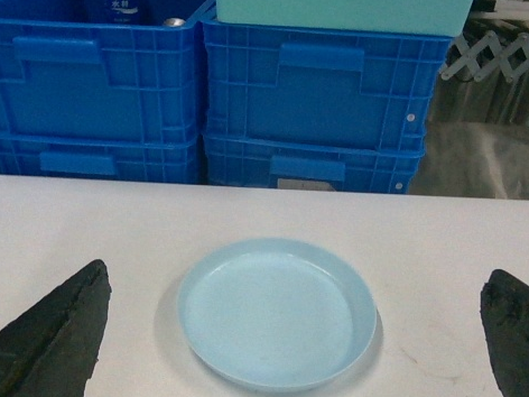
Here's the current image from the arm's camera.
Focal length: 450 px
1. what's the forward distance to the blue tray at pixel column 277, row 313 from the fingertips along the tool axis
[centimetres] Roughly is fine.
23 centimeters
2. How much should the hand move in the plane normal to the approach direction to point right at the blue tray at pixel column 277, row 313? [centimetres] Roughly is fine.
1 centimeter to the right; 26 centimeters down
